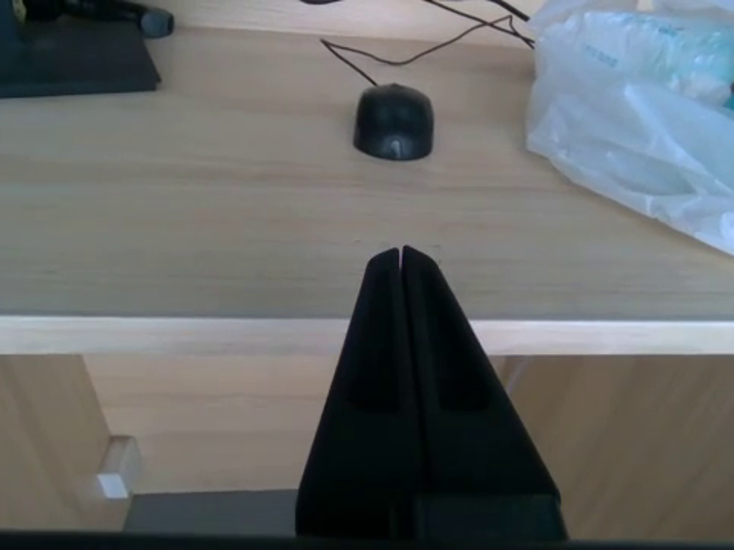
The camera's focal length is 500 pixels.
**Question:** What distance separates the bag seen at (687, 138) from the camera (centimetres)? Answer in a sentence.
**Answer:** The camera is separated from the bag seen at (687, 138) by 25.8 centimetres.

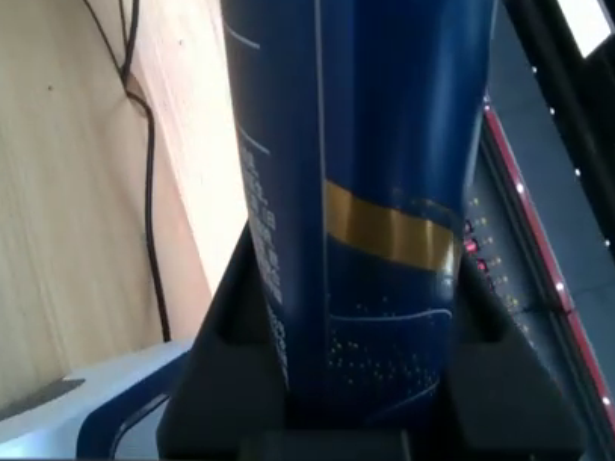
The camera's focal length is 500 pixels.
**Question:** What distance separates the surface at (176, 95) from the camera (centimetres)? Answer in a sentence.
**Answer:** The camera is separated from the surface at (176, 95) by 46.4 centimetres.

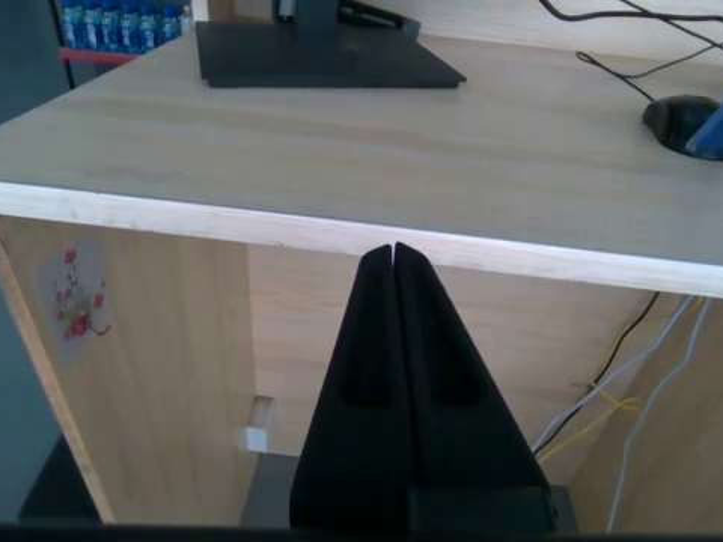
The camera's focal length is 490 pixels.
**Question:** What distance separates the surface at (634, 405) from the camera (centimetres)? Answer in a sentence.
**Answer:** The camera is separated from the surface at (634, 405) by 88.1 centimetres.

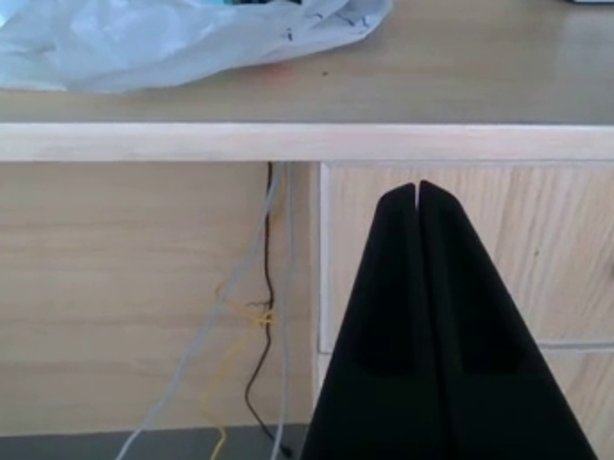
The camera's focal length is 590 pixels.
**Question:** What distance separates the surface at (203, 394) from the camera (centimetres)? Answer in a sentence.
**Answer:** The camera is separated from the surface at (203, 394) by 112.3 centimetres.

